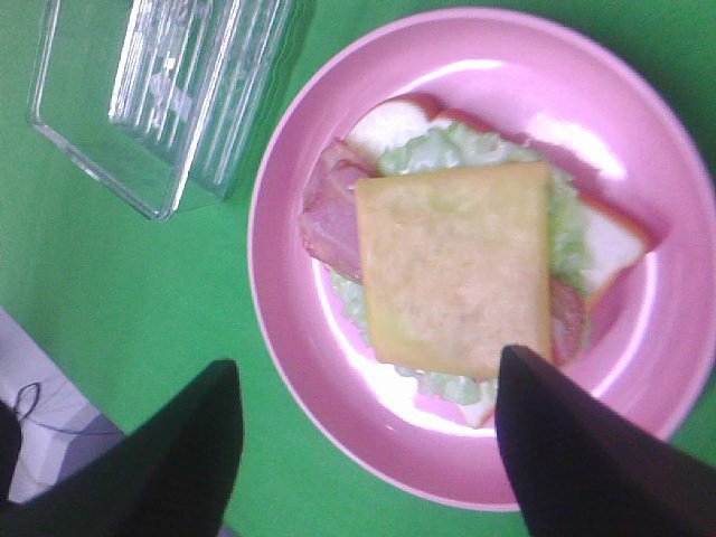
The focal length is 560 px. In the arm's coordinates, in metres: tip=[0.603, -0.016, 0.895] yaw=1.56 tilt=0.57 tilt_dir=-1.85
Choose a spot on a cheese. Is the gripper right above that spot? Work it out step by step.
Cheese: pixel (455, 251)
Going straight down, the gripper lands at: (511, 274)
Offset right in the image ≈ -0.024 m
Offset up in the image ≈ 0.006 m
Image right, in the arm's axes = (cos(yaw), sin(yaw)) = (cos(1.56), sin(1.56)) = (0.011, 1.000)
Image up, in the arm's axes = (-sin(yaw), cos(yaw)) = (-1.000, 0.011)
Move = offset right × image right + offset up × image up = -0.024 × (0.011, 1.000) + 0.006 × (-1.000, 0.011) = (-0.006, -0.024) m
New position = tip + move = (0.603, -0.016) + (-0.006, -0.024) = (0.597, -0.040) m
Length of the move = √((-0.006)² + (-0.024)²) = 0.025 m
Lined up (within 0.02 m)? 0.025 ≥ 0.02, so no
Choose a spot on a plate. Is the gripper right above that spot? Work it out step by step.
Plate: pixel (516, 69)
Going straight down, the gripper lands at: (511, 274)
Offset right in the image ≈ -0.012 m
Offset up in the image ≈ 0.079 m
Image right, in the arm's axes = (cos(yaw), sin(yaw)) = (cos(1.56), sin(1.56)) = (0.011, 1.000)
Image up, in the arm's axes = (-sin(yaw), cos(yaw)) = (-1.000, 0.011)
Move = offset right × image right + offset up × image up = -0.012 × (0.011, 1.000) + 0.079 × (-1.000, 0.011) = (-0.079, -0.011) m
New position = tip + move = (0.603, -0.016) + (-0.079, -0.011) = (0.524, -0.027) m
Length of the move = √((-0.079)² + (-0.011)²) = 0.080 m
Lined up (within 0.02 m)? 0.080 ≥ 0.02, so no
